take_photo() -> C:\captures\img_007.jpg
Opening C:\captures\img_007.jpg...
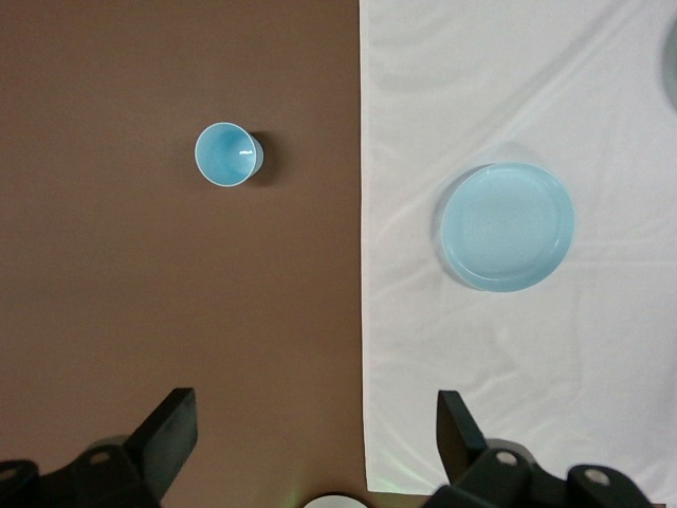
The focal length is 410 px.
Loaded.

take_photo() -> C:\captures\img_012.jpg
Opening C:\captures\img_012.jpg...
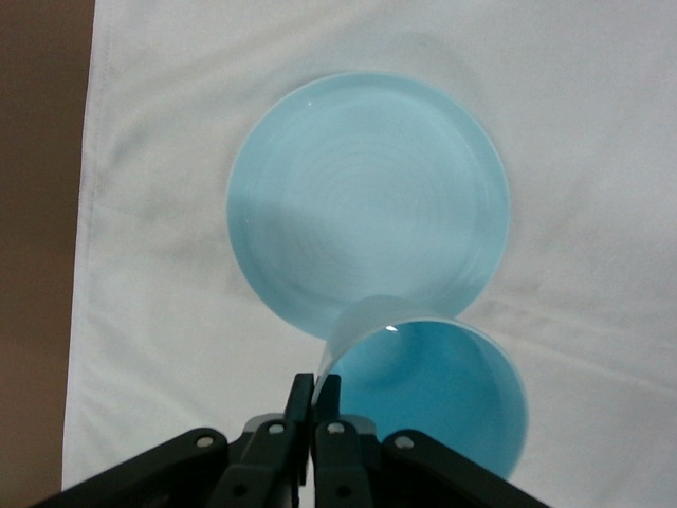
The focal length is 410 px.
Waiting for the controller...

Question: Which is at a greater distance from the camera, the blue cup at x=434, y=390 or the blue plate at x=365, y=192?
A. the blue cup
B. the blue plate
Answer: B.

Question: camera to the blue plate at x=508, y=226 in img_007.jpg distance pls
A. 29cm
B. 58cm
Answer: B.

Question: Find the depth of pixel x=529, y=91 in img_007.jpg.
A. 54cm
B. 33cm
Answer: A.

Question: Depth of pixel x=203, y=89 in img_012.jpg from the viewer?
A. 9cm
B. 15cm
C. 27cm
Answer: C.

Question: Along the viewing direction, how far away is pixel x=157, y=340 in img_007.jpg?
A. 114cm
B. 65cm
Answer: B.

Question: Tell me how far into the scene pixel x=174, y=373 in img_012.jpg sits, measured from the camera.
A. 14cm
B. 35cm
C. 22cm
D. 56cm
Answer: B.

